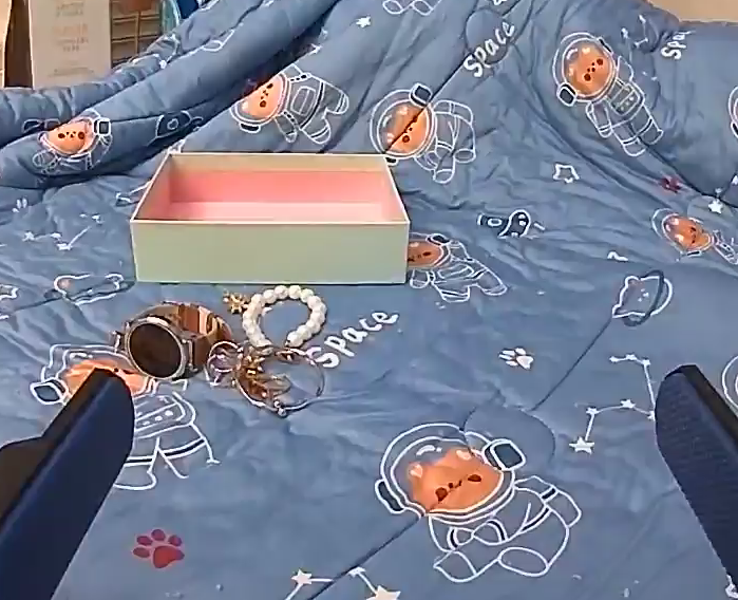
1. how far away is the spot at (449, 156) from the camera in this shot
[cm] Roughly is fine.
61 centimetres
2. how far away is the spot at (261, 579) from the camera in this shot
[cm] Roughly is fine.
24 centimetres
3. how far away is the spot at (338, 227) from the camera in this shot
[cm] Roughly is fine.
45 centimetres
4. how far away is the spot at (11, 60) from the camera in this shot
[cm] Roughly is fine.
128 centimetres
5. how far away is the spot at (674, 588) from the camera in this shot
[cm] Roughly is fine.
24 centimetres
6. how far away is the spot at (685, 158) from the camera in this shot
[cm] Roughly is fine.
58 centimetres
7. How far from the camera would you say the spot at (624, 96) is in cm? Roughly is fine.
58 centimetres
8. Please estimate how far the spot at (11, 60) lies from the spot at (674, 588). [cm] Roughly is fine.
158 centimetres
